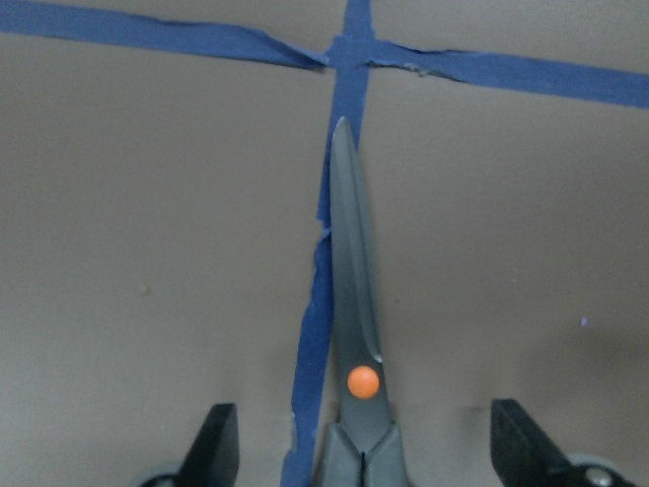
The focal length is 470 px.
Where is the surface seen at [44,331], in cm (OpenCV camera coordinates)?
(-9.3, 2.8, 15.4)

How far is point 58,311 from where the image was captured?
0.503ft

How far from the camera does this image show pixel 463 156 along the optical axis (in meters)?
0.143

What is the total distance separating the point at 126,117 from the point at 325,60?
0.206ft

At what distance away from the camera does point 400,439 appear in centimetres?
15.0

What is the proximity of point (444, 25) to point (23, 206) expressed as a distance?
141mm

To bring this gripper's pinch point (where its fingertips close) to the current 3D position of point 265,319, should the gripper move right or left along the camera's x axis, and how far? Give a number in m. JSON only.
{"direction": "left", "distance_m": 0.032}

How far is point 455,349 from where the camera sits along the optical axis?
0.497ft

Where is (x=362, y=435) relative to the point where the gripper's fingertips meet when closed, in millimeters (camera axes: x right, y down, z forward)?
(-1, 2, -12)

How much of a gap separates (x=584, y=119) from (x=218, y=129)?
0.362ft

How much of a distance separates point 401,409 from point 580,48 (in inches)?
4.87

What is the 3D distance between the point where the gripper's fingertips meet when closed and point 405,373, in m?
0.022

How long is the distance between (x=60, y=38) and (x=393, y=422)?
6.20 inches

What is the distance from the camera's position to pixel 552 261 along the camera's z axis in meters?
0.147

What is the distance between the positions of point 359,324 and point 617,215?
8.6cm

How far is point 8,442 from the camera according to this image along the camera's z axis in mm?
160

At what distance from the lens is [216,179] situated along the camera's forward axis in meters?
0.146

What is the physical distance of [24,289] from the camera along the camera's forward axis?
153 millimetres

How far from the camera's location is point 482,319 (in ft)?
0.492

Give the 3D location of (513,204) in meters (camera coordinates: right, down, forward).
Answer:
(0.058, -0.013, 0.145)

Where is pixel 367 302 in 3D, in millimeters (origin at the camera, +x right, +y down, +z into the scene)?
(13, 18, 145)
